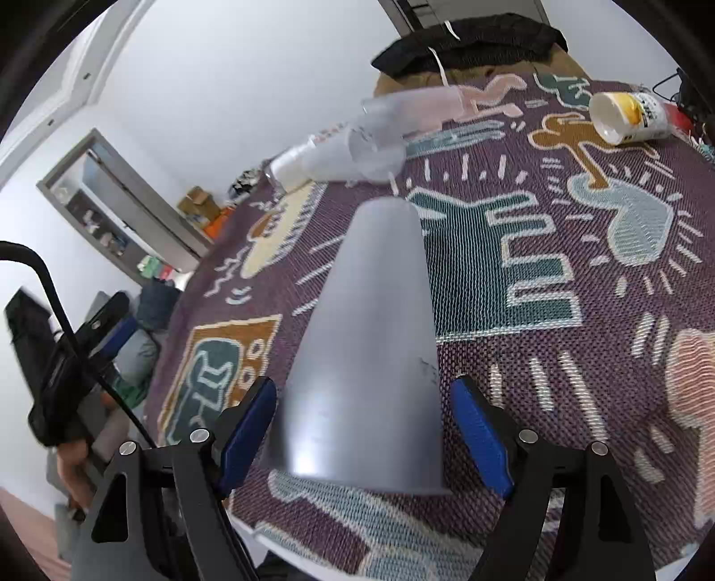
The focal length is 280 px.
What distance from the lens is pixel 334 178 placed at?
0.356m

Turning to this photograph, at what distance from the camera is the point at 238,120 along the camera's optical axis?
1530 millimetres

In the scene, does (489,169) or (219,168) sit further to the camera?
(219,168)

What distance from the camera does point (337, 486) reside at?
0.479 ft

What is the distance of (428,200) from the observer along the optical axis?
0.252m

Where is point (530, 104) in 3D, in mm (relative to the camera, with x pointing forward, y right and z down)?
(277, 261, -313)

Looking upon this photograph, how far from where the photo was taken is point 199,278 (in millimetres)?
377

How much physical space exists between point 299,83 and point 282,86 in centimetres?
11.9

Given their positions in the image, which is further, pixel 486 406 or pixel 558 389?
pixel 558 389

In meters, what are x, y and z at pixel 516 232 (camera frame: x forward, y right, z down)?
(0.183, 0.119, -0.058)

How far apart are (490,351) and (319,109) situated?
189.1 centimetres

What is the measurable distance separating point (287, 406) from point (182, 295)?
0.370 meters

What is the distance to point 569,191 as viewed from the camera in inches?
6.88

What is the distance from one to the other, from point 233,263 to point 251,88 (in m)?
1.768

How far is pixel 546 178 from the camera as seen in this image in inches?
7.65

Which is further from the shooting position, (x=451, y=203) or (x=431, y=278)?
(x=451, y=203)

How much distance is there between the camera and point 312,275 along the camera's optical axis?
0.273m

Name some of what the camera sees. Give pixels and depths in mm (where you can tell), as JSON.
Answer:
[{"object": "bench", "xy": [558, 402], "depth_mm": 113}, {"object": "upside-down grey cup", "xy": [370, 357], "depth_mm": 103}, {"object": "yellow-white cup", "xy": [626, 116]}]
